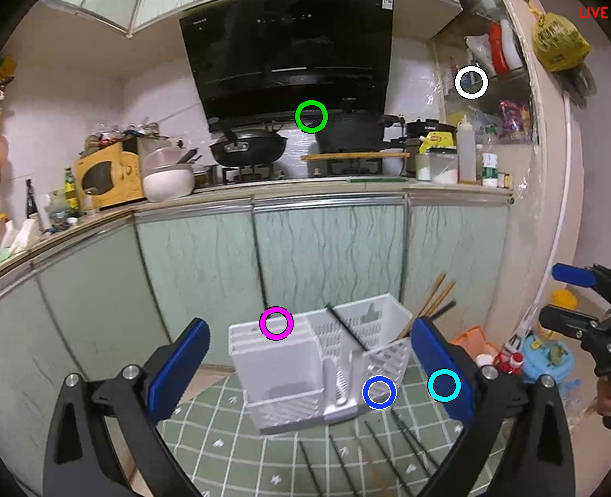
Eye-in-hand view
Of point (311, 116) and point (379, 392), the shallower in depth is point (379, 392).
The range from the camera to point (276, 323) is 31.1 centimeters.
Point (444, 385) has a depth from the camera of 7.0 centimeters.
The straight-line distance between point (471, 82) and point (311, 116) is 81.0 centimeters.
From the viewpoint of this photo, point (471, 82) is 72.8 centimeters away.
